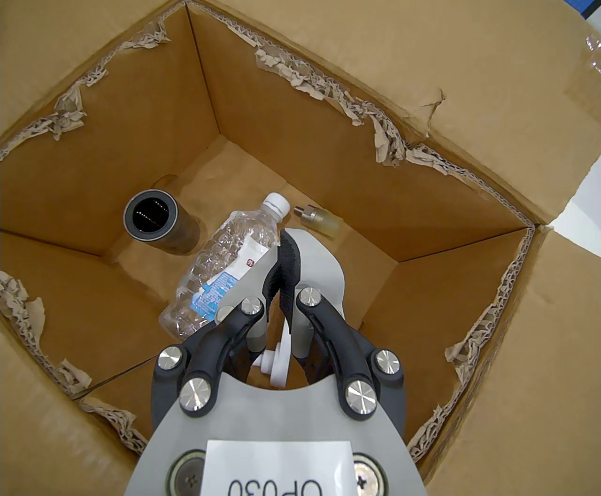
Operator: Distance of the small metal-tipped fitting at (x=319, y=219) from the lens?
Robot: 10.4in
Operator: How far is it from the white crank handle at (x=274, y=360) over to the small metal-tipped fitting at (x=319, y=219)?
Robot: 6.2in
Operator: Tell me how far into the scene the white crank handle at (x=274, y=360) sits, measured from the camera.
Robot: 8.6in
Operator: What's the depth to the point at (x=97, y=146)?
Robot: 7.2in
Operator: How far from the camera would you say the dark cylinder at (x=152, y=221) is?
Robot: 9.2in
Operator: is the point at (x=127, y=433) behind the point at (x=364, y=358) depth-wise
(Y/N)
Robot: Y
Operator: Estimate, in the real 3D scene, the distance from the point at (x=42, y=323) to the dark cylinder at (x=152, y=221).
Robot: 5.0in
